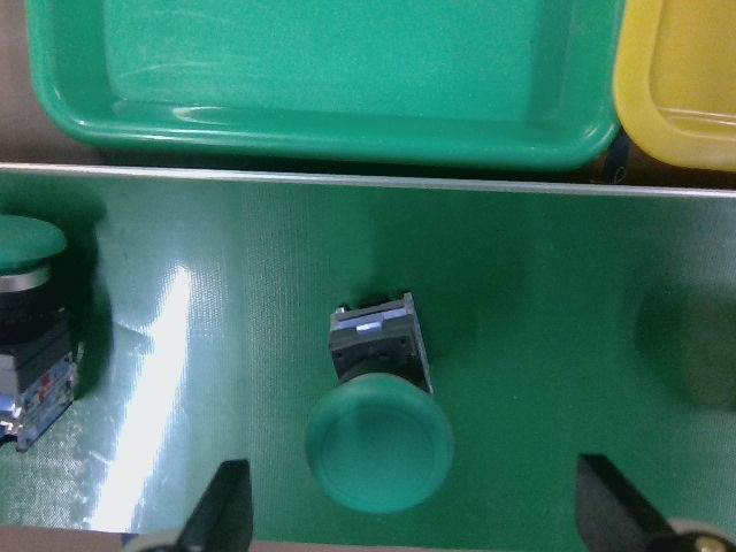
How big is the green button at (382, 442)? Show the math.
Physical span ≈ 4.0 cm
Edges: (315, 476), (443, 412)
Span in the image = √((443 − 315)² + (476 − 412)²) = 143 px
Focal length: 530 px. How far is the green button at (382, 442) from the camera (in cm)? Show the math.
Depth = focal length × physical span / span in the image = 530 × 4.0 / 143 = 14.8 cm
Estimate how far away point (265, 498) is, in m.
0.22
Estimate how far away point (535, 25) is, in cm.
23.7
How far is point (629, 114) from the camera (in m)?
0.22
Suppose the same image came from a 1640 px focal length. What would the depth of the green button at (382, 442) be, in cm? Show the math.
Depth = focal length × physical span / span in the image = 1640 × 4.0 / 143 = 45.9 cm
